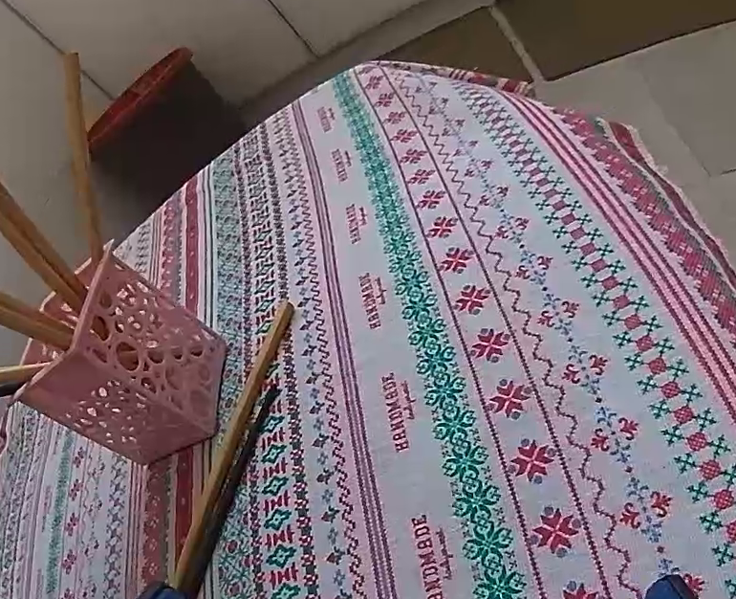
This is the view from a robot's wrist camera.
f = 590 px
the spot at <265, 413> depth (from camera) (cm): 29.9
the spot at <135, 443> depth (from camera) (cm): 31.8
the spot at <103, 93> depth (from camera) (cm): 114.5
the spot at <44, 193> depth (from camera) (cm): 90.9
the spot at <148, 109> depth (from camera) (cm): 91.0
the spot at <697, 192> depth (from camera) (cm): 55.0
